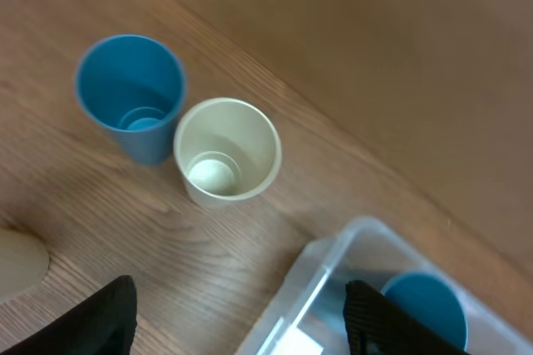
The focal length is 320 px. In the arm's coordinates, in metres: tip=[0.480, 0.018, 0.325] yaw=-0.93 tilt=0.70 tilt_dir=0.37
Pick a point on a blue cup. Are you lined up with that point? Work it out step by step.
Blue cup: pixel (129, 80)
Going straight down, the gripper lands at: (184, 257)
Error right in the picture ≈ -0.071 m
Error up in the picture ≈ 0.184 m
Picture right, in the arm's axes = (cos(yaw), sin(yaw)) = (cos(-0.93), sin(-0.93)) = (0.598, -0.802)
Picture up, in the arm's axes = (-sin(yaw), cos(yaw)) = (0.802, 0.598)
Move = error right × picture right + error up × picture up = -0.071 × (0.598, -0.802) + 0.184 × (0.802, 0.598) = (0.105, 0.167) m
Target = tip + move = (0.480, 0.018) + (0.105, 0.167) = (0.585, 0.185) m
Length of the move = √(0.105² + 0.167²) = 0.197 m
Lined up (within 0.02 m)? 0.197 ≥ 0.02, so no
